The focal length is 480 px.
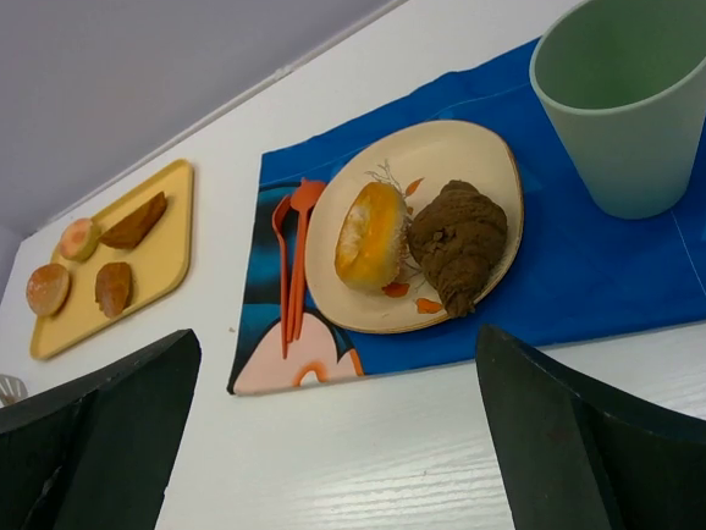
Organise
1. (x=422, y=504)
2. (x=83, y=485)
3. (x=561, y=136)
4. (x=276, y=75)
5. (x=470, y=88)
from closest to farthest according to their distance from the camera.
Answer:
(x=83, y=485), (x=561, y=136), (x=422, y=504), (x=470, y=88), (x=276, y=75)

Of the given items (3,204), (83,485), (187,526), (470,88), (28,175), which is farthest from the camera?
(3,204)

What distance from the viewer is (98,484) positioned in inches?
3.58

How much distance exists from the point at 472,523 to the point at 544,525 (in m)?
0.225

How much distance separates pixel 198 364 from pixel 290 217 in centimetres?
36.5

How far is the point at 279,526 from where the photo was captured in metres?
0.360

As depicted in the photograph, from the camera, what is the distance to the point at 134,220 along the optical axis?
2.090 ft

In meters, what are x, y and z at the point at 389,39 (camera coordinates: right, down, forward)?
(0.042, -0.264, 0.570)

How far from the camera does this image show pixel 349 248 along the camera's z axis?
376 millimetres

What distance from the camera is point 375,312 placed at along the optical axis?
0.383 m

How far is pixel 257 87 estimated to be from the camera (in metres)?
0.686

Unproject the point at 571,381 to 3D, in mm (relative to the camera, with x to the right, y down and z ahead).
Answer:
(44, 24, 97)

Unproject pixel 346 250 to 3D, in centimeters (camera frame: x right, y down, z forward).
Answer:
(-0.5, -1.1, 37.8)

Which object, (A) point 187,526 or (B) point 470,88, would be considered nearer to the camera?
(A) point 187,526

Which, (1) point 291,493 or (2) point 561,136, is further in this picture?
(1) point 291,493

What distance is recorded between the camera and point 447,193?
351mm

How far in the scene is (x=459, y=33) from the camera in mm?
508

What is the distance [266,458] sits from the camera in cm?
39.4

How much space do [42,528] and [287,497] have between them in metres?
0.324

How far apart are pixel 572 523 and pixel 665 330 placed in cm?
24.6

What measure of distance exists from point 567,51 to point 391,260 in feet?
0.544

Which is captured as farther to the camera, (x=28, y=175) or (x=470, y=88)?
(x=28, y=175)

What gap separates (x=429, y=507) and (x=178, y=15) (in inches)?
24.21
